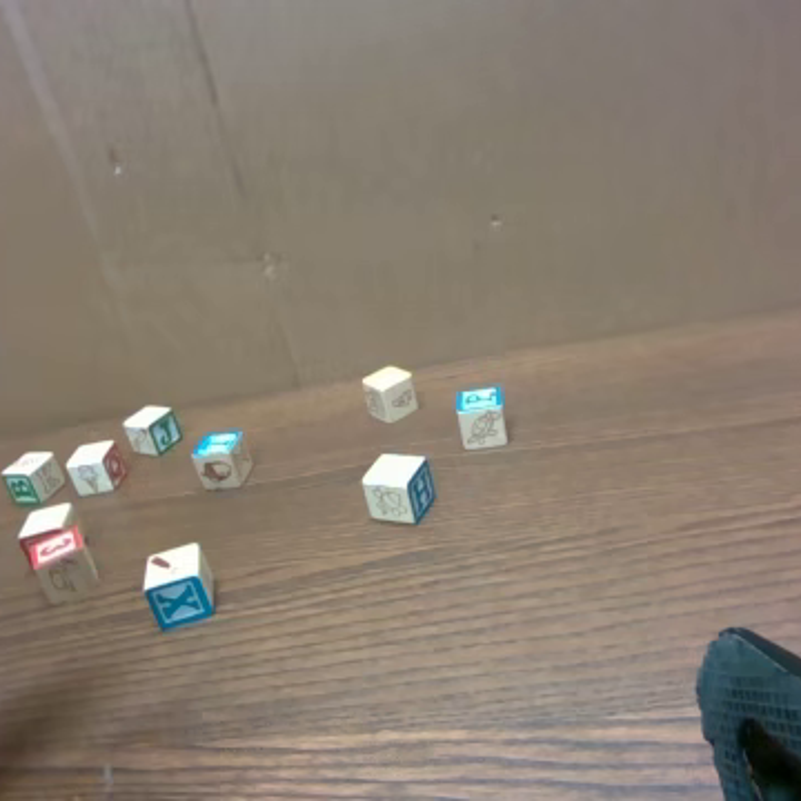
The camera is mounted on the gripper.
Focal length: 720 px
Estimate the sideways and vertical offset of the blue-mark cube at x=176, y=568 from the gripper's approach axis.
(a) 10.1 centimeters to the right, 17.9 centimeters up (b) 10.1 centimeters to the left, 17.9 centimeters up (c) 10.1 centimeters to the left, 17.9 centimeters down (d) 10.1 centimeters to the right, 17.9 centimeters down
(c) 10.1 centimeters to the left, 17.9 centimeters down
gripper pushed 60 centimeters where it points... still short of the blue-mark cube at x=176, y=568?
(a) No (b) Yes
(a) No
